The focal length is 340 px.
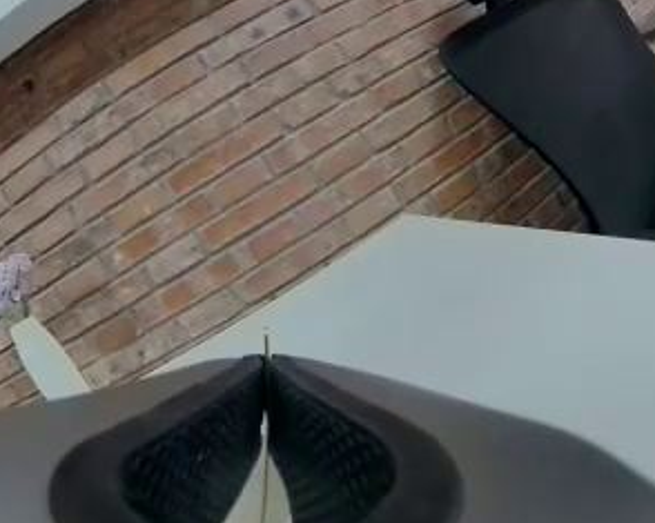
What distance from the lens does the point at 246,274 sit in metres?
0.631

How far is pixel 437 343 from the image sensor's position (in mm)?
318

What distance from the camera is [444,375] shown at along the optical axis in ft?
0.920

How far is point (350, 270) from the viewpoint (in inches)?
22.86

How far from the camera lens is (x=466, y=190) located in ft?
2.299

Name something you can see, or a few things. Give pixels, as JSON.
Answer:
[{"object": "handle", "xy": [264, 481]}]

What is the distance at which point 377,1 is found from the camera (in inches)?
22.94

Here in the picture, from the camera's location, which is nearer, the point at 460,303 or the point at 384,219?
the point at 460,303

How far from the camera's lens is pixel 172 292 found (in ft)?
1.994

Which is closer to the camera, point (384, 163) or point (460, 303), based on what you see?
point (460, 303)

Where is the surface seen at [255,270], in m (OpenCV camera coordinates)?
(-0.136, 0.019, 0.633)

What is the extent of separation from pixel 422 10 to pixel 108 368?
3.360ft

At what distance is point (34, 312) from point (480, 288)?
787 mm

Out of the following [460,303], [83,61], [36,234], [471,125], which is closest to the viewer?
[460,303]

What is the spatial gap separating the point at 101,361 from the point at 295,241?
0.475 metres

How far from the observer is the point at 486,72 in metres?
0.536

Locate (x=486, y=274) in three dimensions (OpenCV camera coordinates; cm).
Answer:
(17.0, 1.8, 35.9)

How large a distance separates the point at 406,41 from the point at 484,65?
0.586 ft
